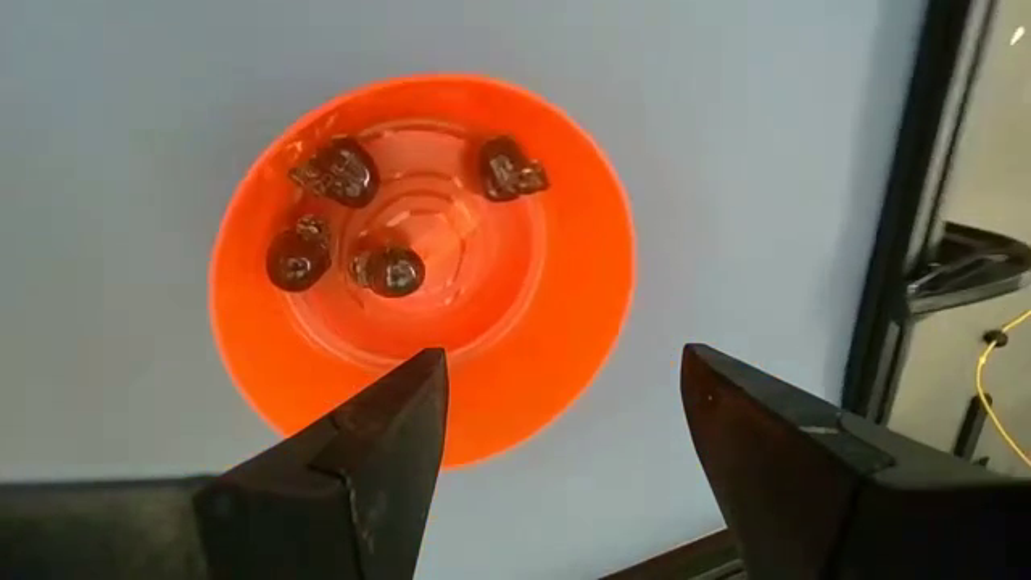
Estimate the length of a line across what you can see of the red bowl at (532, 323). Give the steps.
True size ≈ 11.5 cm
Edges: (222, 224), (629, 305)
Size in the image = √((629 - 222)² + (305 - 224)²) = 415 px
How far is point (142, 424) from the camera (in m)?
0.170
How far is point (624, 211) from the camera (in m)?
0.152
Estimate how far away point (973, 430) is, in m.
0.351
